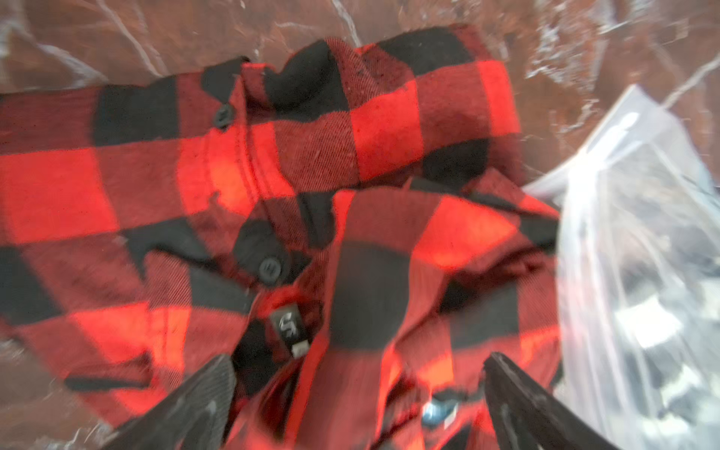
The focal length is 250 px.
distance camera the surface at 168,208
[inches] Round it. Leave out the unit. 5
How much distance lies between the surface at 186,232 and the surface at 534,246, point to point (inches)? Round it. Leave out the unit. 7
Distance of the surface at 186,232 from the lens (inches)? Round it. Leave out the unit. 5
